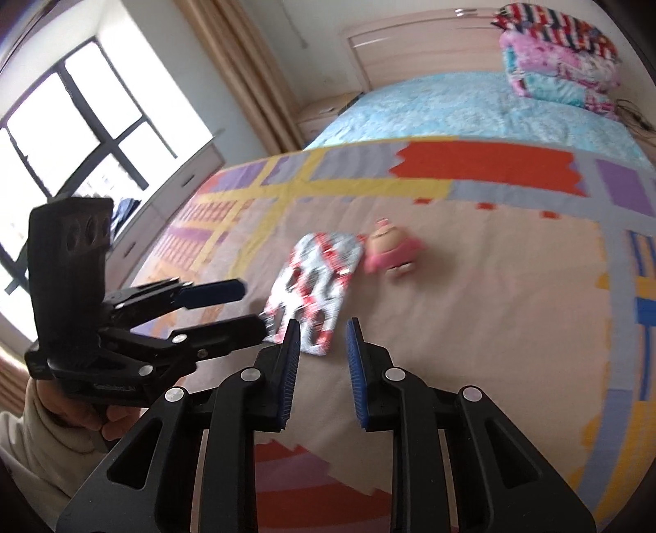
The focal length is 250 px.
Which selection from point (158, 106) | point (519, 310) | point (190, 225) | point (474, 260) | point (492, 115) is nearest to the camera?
point (519, 310)

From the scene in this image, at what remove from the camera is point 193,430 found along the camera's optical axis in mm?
61

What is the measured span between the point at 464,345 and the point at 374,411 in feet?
0.241

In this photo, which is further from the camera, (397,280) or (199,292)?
(199,292)

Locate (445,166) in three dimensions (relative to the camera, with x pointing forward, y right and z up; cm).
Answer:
(19.1, 10.4, 8.9)

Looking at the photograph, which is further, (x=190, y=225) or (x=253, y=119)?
(x=253, y=119)

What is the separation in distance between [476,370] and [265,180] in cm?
32.6

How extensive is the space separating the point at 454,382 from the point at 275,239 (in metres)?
0.192

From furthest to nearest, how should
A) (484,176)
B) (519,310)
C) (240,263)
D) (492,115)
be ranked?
1. (492,115)
2. (240,263)
3. (484,176)
4. (519,310)

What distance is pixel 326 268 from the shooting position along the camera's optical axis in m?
0.170

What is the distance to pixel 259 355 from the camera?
92 mm

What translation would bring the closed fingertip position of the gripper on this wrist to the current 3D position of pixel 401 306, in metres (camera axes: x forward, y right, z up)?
(0.013, 0.042, 0.014)

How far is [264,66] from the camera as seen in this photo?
1.294 m

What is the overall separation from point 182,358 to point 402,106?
1262 mm

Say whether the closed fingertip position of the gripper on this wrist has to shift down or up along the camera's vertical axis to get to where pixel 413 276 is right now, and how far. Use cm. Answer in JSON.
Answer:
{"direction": "up", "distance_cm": 3.2}

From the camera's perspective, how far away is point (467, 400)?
0.063 m

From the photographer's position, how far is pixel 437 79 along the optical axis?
3.615 ft

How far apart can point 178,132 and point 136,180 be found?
1.739 ft

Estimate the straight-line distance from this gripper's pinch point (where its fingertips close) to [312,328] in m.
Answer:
0.026

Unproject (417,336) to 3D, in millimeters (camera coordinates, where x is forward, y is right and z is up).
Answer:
(128, 49, -37)

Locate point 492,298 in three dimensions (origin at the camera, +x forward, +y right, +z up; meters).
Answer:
(0.118, 0.092, -0.017)

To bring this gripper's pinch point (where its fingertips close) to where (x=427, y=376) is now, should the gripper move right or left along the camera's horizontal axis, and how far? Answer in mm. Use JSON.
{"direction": "right", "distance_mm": 50}

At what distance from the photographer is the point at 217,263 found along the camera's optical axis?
26.0 cm

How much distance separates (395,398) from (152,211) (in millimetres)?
1575

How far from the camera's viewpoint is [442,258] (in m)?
0.147

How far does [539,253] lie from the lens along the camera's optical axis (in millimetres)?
114
